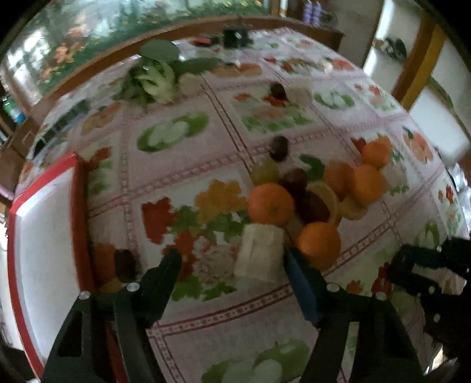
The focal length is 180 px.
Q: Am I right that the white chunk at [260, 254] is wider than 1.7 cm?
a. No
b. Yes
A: b.
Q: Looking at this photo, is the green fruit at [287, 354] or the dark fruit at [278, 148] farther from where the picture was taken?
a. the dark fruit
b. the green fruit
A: a.
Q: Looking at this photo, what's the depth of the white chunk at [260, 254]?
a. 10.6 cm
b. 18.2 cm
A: a.
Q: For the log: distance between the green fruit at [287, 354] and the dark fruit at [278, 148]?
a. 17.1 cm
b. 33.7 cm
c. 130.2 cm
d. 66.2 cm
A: a.
